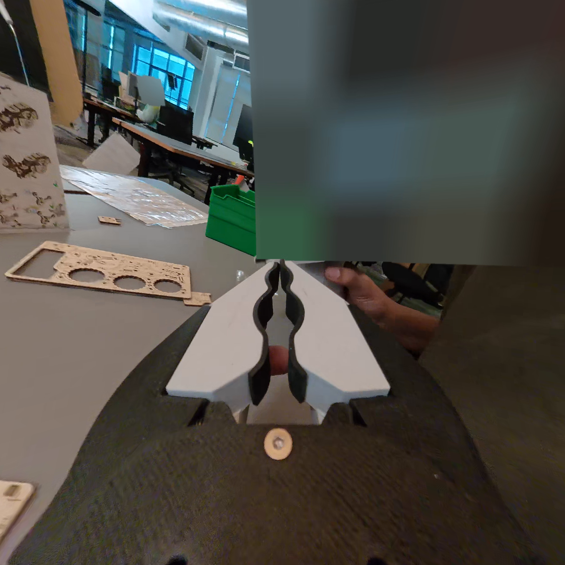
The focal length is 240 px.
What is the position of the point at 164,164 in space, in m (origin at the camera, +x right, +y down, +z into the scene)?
(-1.654, -1.641, 3.309)

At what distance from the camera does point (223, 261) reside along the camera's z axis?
443 mm

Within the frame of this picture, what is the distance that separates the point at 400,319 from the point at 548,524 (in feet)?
0.600

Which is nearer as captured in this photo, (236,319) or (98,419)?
(98,419)

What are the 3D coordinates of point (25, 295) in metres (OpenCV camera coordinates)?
(-0.234, 0.011, 0.215)

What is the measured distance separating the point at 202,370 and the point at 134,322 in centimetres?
21.1

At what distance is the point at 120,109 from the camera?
352.2 centimetres

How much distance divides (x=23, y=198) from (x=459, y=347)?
1.598 feet

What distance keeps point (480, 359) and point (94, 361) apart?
0.975 ft

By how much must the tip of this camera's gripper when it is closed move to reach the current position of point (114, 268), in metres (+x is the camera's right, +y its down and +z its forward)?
(-0.207, -0.002, 0.139)

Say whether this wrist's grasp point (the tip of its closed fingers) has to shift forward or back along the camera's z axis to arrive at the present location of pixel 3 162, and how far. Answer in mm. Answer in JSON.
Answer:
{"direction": "forward", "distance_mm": 110}

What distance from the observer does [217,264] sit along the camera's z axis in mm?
419

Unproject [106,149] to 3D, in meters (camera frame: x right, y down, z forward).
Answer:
(-1.598, -1.203, 2.147)

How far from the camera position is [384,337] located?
81 millimetres

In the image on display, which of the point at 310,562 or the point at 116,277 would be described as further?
the point at 116,277

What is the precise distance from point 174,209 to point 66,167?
24.1 centimetres

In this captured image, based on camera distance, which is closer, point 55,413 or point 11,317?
point 55,413

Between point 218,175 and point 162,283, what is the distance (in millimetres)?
3302

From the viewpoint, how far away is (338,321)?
8.8 centimetres

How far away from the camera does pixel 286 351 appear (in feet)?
0.453

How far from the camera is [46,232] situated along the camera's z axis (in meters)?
0.306

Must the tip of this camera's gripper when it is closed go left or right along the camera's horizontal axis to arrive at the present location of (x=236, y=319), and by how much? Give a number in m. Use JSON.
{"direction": "left", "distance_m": 0.017}

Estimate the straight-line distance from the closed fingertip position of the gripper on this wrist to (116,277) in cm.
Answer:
23.4

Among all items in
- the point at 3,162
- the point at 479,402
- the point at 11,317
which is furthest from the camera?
the point at 3,162

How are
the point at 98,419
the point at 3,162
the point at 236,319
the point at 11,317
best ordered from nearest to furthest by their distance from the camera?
the point at 98,419 < the point at 236,319 < the point at 11,317 < the point at 3,162

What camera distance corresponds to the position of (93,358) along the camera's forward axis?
19.1cm

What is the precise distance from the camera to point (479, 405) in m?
0.161
